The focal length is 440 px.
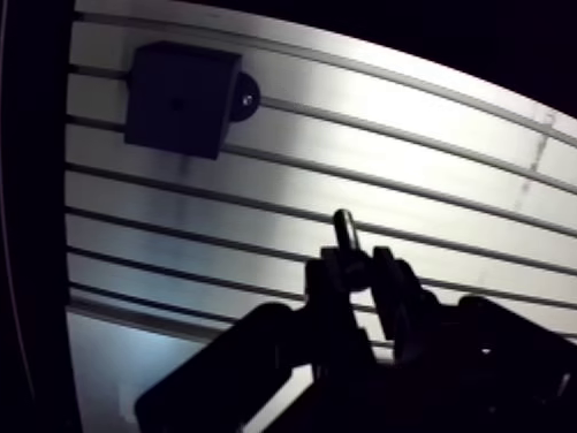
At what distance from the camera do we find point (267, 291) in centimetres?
47.8

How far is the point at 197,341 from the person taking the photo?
493mm

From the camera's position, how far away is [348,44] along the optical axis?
1.172ft

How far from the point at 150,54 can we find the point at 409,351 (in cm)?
26.6

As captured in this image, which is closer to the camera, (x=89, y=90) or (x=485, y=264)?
(x=89, y=90)

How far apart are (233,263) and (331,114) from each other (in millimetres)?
182

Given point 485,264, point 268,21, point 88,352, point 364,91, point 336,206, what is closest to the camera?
point 268,21

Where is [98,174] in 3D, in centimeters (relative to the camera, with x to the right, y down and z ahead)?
(-18.9, -4.2, 41.2)

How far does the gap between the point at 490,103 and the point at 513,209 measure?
0.121 meters

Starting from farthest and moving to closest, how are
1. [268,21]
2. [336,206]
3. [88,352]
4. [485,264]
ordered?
[88,352] > [485,264] > [336,206] > [268,21]

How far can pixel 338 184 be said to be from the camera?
16.39 inches

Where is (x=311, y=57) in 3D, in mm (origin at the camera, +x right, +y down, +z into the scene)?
(21, -139, 369)

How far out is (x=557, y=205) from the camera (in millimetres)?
428

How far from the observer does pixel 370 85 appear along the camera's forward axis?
37.3 centimetres

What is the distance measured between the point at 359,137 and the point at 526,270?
26.6 cm

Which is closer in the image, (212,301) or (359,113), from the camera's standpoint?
(359,113)

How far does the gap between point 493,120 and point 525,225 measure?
0.434ft

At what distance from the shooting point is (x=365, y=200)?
42.5 cm

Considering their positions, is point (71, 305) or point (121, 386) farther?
point (121, 386)

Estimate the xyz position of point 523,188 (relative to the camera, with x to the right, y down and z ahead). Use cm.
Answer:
(24.8, -3.0, 41.9)

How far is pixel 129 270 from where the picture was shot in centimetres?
46.0

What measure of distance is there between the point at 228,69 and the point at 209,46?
7.7 cm

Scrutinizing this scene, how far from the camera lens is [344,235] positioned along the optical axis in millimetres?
194
